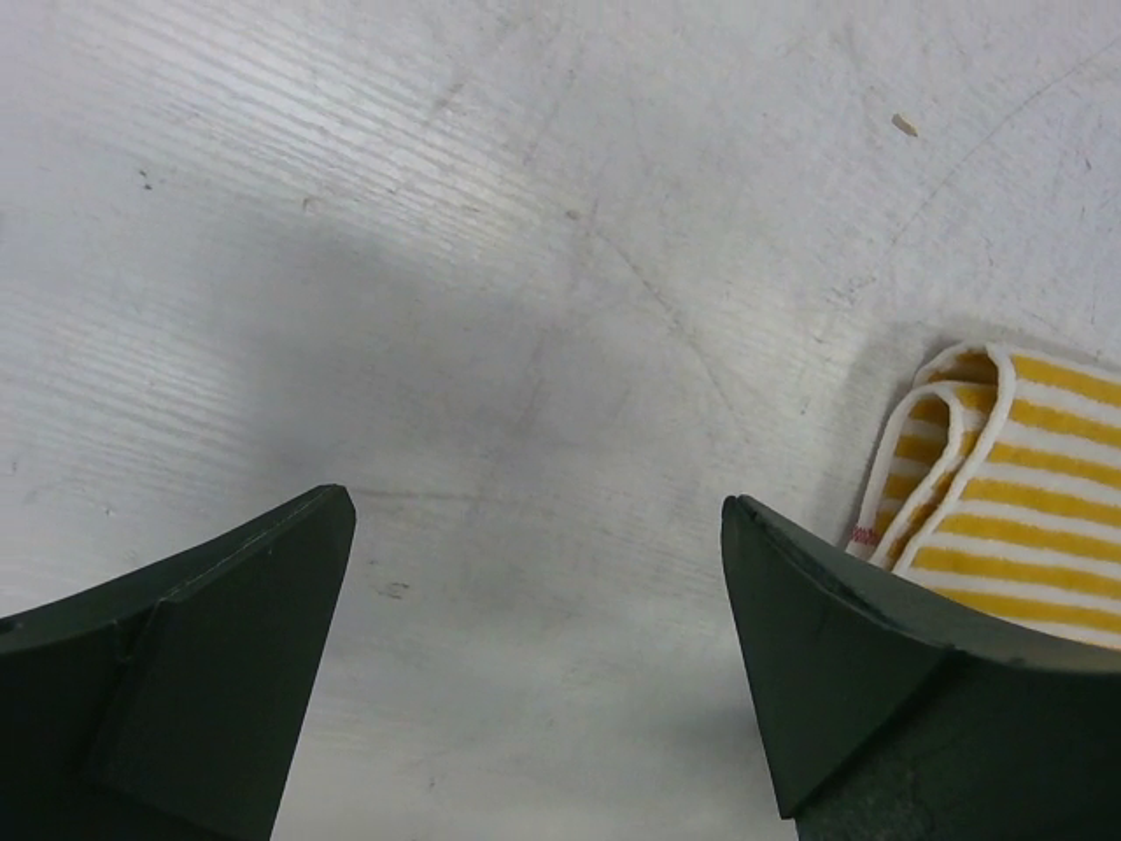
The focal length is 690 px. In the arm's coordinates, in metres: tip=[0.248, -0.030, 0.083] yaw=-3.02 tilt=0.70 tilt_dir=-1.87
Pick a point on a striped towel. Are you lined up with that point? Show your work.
Striped towel: at (990, 507)
Going straight down, the gripper lands at: (471, 428)
Offset right in the picture ≈ 0.192 m
Offset up in the picture ≈ -0.040 m
Picture right, in the arm's axes = (cos(yaw), sin(yaw)) = (cos(-3.02), sin(-3.02)) = (-0.993, -0.121)
Picture up, in the arm's axes = (-sin(yaw), cos(yaw)) = (0.121, -0.993)
Move = offset right × picture right + offset up × picture up = 0.192 × (-0.993, -0.121) + (-0.040) × (0.121, -0.993) = (-0.195, 0.016) m
Target = tip + move = (0.248, -0.030) + (-0.195, 0.016) = (0.053, -0.014) m
Distance to move = √((-0.195)² + 0.016²) = 0.196 m
Lined up (within 0.02 m)? 0.196 ≥ 0.02, so no
